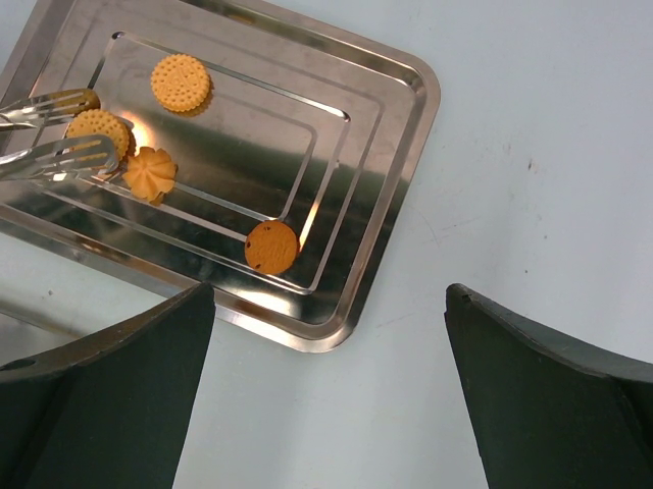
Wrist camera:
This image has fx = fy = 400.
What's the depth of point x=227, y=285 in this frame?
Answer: 12.6 inches
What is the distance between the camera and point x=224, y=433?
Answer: 12.2 inches
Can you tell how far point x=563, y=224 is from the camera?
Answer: 12.9 inches
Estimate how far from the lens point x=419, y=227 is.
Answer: 12.8 inches
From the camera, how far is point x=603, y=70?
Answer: 13.4 inches
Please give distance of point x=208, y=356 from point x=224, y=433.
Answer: 2.4 inches
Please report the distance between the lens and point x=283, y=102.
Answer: 13.2 inches
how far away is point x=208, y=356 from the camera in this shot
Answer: 12.4 inches
